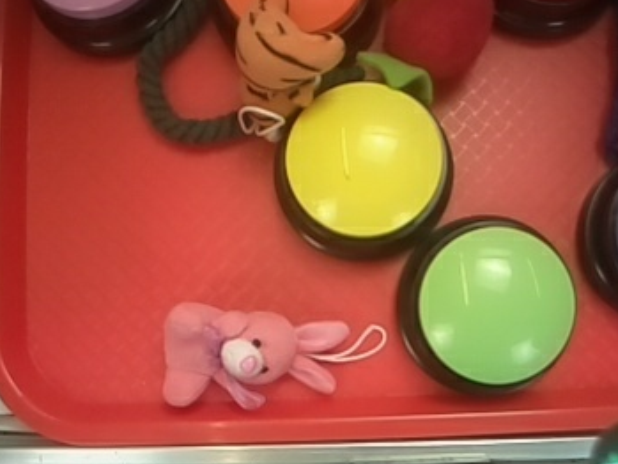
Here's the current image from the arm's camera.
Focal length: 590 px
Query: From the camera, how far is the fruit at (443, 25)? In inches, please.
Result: Approximately 10.5 in
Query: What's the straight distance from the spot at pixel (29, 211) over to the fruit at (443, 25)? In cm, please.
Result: Approximately 22.4 cm
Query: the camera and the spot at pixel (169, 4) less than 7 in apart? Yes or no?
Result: No
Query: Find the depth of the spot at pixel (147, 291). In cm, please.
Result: Approximately 29.9 cm
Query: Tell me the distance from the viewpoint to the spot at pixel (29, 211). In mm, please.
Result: Approximately 312 mm
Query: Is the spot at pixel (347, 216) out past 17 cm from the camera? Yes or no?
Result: Yes
